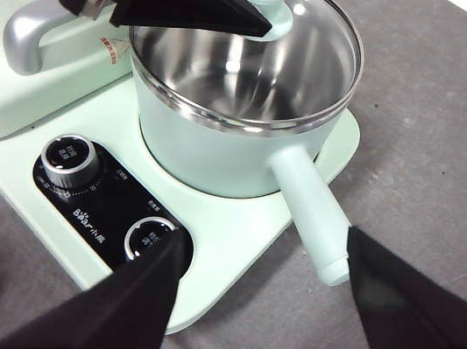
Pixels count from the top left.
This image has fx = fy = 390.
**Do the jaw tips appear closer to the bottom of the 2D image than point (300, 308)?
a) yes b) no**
b) no

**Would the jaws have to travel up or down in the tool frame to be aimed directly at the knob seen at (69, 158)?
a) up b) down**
b) down

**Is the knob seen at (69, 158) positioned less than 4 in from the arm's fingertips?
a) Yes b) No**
b) No

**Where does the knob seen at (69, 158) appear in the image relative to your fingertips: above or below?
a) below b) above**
b) above

